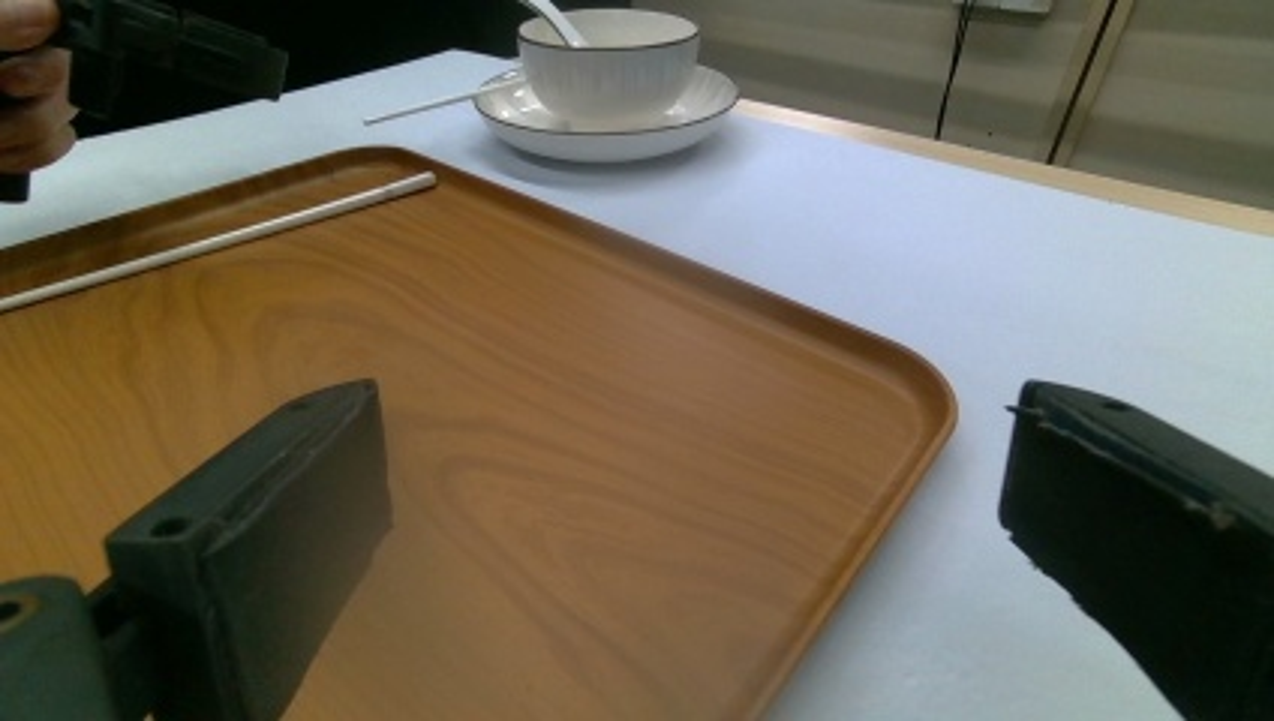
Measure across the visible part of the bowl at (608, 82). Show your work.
Physical size ≈ 10.3 cm
Edges: (524, 67), (695, 67)
Size in pixels = 695 - 524 = 171 px
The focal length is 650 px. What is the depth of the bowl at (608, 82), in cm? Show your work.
Depth = focal length × physical size / size in pixels = 650 × 10.3 / 171 = 39.2 cm
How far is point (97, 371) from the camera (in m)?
0.250
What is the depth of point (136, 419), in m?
0.228
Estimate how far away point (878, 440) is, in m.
0.217
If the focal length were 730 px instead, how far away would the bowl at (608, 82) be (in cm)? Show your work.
Depth = focal length × physical size / size in pixels = 730 × 10.3 / 171 = 44.0 cm
